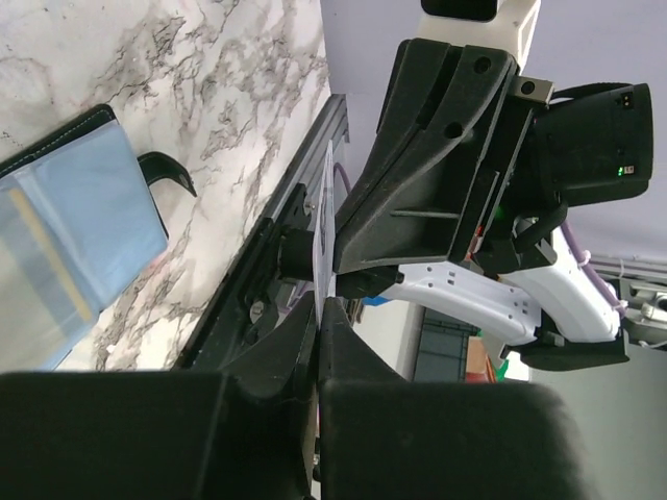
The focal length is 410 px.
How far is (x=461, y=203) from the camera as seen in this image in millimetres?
200

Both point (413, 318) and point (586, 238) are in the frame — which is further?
point (413, 318)

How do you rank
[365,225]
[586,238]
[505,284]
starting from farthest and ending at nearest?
[586,238] → [505,284] → [365,225]

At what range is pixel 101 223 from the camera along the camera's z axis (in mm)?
234

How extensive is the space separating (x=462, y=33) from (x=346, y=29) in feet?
1.397

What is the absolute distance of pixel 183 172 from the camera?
289mm

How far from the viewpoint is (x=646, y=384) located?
230.6cm

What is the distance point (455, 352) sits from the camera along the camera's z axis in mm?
2593

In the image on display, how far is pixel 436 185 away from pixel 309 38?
16.12 inches

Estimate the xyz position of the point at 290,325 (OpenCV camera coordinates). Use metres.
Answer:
(-0.012, 0.019, 0.109)

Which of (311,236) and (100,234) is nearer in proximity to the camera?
(100,234)

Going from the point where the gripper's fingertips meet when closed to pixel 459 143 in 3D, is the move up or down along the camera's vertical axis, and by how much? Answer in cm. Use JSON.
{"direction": "up", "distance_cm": 7.2}

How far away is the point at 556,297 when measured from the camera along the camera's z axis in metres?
0.395

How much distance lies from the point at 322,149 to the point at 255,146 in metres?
0.211

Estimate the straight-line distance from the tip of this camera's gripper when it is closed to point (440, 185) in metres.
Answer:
0.094

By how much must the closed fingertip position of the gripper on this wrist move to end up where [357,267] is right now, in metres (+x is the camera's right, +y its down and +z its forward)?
(0.015, -0.014, 0.018)

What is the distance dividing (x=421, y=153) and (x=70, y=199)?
0.598 ft

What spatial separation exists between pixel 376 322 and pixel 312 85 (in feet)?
7.273

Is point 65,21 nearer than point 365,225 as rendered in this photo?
No

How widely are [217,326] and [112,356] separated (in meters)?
0.133

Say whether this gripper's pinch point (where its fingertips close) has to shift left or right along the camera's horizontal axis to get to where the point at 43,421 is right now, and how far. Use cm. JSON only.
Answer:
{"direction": "left", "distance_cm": 1.6}

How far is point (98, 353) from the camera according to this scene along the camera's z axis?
0.261 metres

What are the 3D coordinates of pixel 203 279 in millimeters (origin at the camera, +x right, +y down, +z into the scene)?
(-119, 22, 367)

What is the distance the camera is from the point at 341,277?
1.470 feet

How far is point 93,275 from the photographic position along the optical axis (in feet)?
0.778

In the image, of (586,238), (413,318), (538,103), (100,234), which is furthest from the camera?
(413,318)

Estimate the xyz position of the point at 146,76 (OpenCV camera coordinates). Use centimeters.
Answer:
(-12.5, -11.7, 26.5)
